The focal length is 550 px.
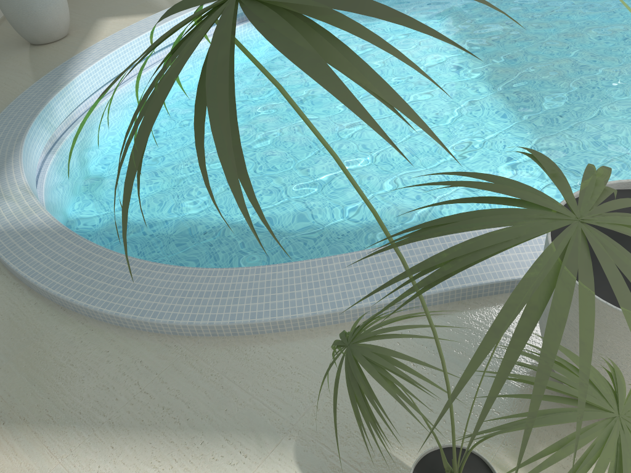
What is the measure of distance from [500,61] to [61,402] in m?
4.18

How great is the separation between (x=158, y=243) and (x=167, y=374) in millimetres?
1252

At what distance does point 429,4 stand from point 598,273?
5110 millimetres

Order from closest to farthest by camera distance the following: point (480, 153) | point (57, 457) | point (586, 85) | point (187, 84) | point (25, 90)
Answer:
point (57, 457) → point (480, 153) → point (586, 85) → point (25, 90) → point (187, 84)

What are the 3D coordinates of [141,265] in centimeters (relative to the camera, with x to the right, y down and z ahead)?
(-86, 14, 269)

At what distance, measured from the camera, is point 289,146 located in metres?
4.02

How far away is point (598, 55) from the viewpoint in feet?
14.9

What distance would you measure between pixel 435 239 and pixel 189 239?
5.03 ft

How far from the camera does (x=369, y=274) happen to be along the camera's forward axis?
245cm

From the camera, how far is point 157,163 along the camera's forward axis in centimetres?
406

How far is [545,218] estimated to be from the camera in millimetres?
642

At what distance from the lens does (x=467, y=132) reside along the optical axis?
12.7ft

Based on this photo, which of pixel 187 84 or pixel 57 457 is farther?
pixel 187 84

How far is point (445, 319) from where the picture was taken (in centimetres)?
231

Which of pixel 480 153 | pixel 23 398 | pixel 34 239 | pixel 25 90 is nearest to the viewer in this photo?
pixel 23 398

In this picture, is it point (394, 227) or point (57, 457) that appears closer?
point (57, 457)

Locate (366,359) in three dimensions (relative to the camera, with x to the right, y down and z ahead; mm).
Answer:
(122, 292, 1293)

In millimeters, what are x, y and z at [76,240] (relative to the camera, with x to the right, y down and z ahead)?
(-1269, 21, 2905)

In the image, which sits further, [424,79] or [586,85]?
[424,79]

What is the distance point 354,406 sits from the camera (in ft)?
4.14

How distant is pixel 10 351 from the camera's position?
2.47 m

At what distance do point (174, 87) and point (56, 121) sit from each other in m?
1.12

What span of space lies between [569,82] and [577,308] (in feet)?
10.7
